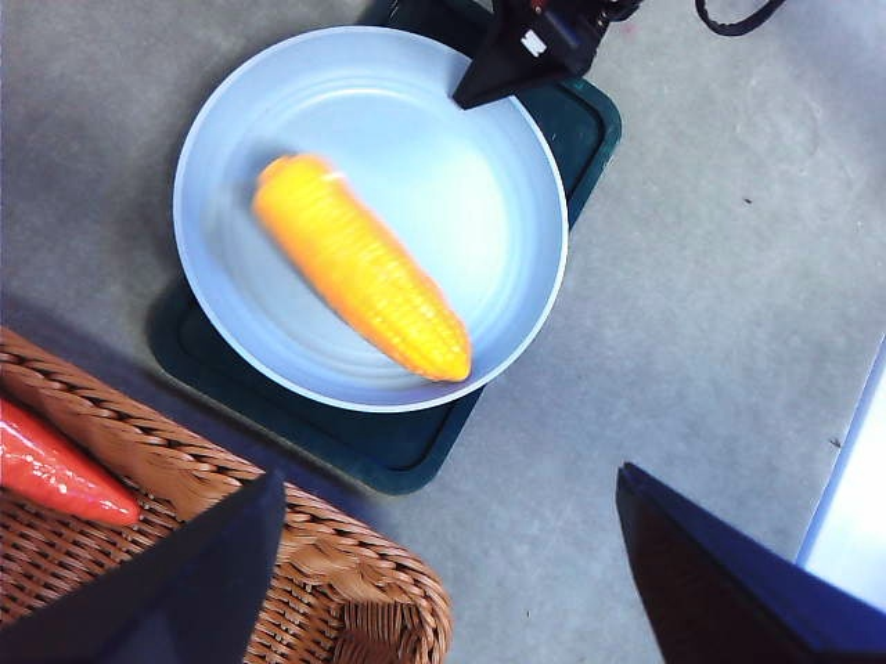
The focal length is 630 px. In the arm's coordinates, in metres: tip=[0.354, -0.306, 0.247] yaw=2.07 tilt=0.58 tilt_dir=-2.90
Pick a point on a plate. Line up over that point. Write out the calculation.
Plate: pixel (485, 166)
Where the gripper would land: (391, 470)
Offset right in the picture ≈ 0.052 m
Offset up in the picture ≈ 0.172 m
Picture right, in the arm's axes = (cos(yaw), sin(yaw)) = (cos(2.07), sin(2.07)) = (-0.479, 0.878)
Picture up, in the arm's axes = (-sin(yaw), cos(yaw)) = (-0.878, -0.479)
Move = offset right × picture right + offset up × picture up = 0.052 × (-0.479, 0.878) + 0.172 × (-0.878, -0.479) = (-0.176, -0.037) m
Goal = tip + move = (0.354, -0.306) + (-0.176, -0.037) = (0.178, -0.343) m
Length of the move = √((-0.176)² + (-0.037)²) = 0.180 m
Lined up before the move (within 0.02 m)? 0.180 ≥ 0.02, so no
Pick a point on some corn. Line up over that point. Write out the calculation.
Corn: pixel (363, 282)
Where the gripper would land: (391, 470)
Offset right in the picture ≈ -0.017 m
Offset up in the picture ≈ 0.091 m
Picture right, in the arm's axes = (cos(yaw), sin(yaw)) = (cos(2.07), sin(2.07)) = (-0.479, 0.878)
Picture up, in the arm's axes = (-sin(yaw), cos(yaw)) = (-0.878, -0.479)
Move = offset right × picture right + offset up × picture up = -0.017 × (-0.479, 0.878) + 0.091 × (-0.878, -0.479) = (-0.072, -0.059) m
Goal = tip + move = (0.354, -0.306) + (-0.072, -0.059) = (0.282, -0.365) m
Length of the move = √((-0.072)² + (-0.059)²) = 0.093 m
Lined up before the move (within 0.02 m)? 0.093 ≥ 0.02, so no
